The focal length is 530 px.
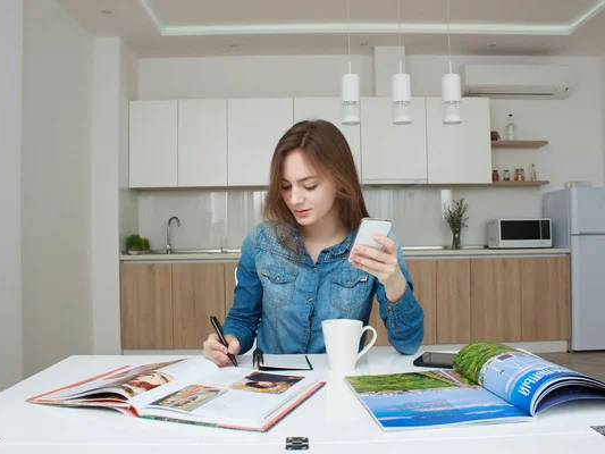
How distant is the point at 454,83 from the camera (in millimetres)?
2335

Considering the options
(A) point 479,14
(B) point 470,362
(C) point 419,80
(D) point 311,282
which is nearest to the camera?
(B) point 470,362

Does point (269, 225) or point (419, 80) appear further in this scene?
point (419, 80)

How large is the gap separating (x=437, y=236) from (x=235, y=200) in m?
1.87

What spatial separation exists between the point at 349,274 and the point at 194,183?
128 inches

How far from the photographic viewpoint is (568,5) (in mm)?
3959

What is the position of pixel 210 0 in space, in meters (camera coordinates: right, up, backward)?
(-0.67, 1.65, -3.87)

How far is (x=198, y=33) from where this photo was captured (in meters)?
4.37

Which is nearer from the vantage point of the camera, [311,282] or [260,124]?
[311,282]

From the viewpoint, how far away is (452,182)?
4.49m

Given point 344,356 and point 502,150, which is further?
point 502,150

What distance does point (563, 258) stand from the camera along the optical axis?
4365 millimetres

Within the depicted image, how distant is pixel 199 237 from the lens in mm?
4818

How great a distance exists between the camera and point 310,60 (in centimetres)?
489

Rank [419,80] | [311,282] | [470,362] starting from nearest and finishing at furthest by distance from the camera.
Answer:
[470,362]
[311,282]
[419,80]

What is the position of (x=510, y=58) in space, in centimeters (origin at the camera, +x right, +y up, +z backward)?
(193, 156, -489)

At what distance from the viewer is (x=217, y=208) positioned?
4.82 metres

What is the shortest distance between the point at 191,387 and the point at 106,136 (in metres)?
3.80

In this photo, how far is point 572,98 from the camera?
197 inches

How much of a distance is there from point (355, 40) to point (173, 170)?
190 cm

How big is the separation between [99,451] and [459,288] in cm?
388

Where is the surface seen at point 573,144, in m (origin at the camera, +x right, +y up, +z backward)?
(2.57, 0.78, -4.98)

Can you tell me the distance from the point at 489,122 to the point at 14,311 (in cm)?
391
